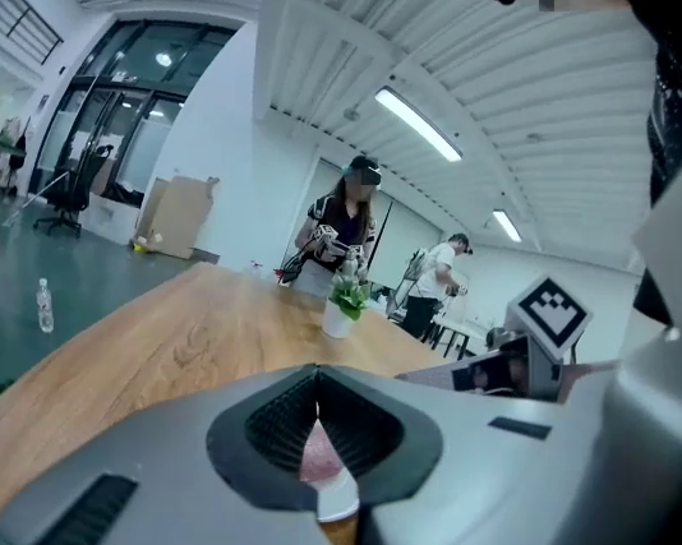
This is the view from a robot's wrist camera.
Q: Is the spot at pixel (x=492, y=262) less than 3 m from the camera?
A: No.
Q: Let me know the depth of the spot at pixel (x=327, y=128). No need to be exact.
A: Approximately 2.7 m.
Q: How far does the spot at pixel (x=432, y=359) lie from the point of view of this shot? No need to be exact.
A: Approximately 0.7 m.
Q: distance from camera to the spot at pixel (x=302, y=97)? No need to be exact.
A: Approximately 2.1 m.
Q: Is the spot at pixel (x=362, y=190) nearer the camera than the spot at pixel (x=285, y=109), or is it the reverse?
A: The spot at pixel (x=362, y=190).
